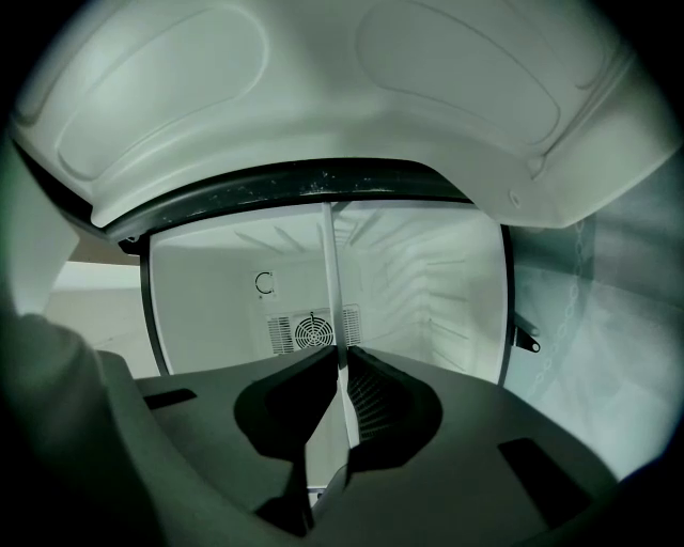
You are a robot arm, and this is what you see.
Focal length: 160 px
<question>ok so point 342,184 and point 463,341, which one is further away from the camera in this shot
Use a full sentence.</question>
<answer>Ranking point 342,184 and point 463,341 by depth, the farther comes out as point 463,341.</answer>
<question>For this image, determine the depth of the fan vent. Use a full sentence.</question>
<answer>Looking through the camera, the fan vent is about 32.7 centimetres away.</answer>
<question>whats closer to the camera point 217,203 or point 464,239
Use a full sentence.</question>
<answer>Between point 217,203 and point 464,239, the one closer to the camera is point 217,203.</answer>
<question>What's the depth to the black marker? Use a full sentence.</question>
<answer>I can't tell, because I don't see any black marker.</answer>
